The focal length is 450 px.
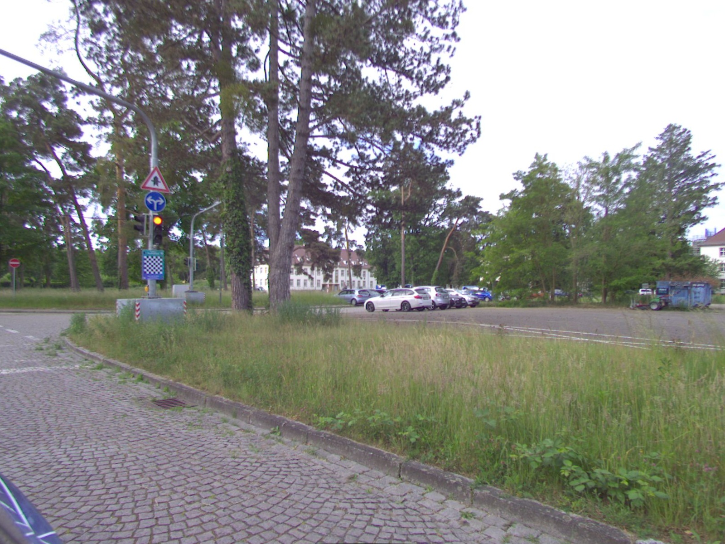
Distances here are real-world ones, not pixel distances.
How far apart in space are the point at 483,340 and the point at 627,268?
79.7ft

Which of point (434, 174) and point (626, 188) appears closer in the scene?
point (434, 174)

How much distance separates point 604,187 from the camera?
28.0m

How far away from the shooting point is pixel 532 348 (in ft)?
25.3

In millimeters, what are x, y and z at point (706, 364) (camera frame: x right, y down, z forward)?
(4542, 1190, 5919)

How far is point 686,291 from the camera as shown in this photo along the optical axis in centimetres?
2720

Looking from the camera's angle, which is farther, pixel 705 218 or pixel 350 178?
pixel 705 218

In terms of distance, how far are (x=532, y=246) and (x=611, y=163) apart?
689cm

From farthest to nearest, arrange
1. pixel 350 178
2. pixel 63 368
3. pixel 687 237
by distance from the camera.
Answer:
pixel 687 237, pixel 350 178, pixel 63 368

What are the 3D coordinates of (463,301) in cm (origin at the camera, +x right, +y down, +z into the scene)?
(704, 201, 3144)

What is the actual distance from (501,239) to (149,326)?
85.0 feet

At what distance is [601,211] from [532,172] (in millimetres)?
5139

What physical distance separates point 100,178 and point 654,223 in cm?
4232

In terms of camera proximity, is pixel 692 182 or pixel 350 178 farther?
pixel 692 182

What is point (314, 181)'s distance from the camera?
19.9 meters

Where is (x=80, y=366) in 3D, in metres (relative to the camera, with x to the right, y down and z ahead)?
(-5.70, 1.85, 9.22)

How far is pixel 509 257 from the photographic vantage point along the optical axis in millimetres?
33544

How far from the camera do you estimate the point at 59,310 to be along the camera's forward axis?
98.5 ft

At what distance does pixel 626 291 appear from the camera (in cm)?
2756

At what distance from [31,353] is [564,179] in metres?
29.2

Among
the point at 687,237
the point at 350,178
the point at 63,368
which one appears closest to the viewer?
the point at 63,368

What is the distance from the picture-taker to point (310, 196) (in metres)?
21.5

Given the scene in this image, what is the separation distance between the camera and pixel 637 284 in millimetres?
26968
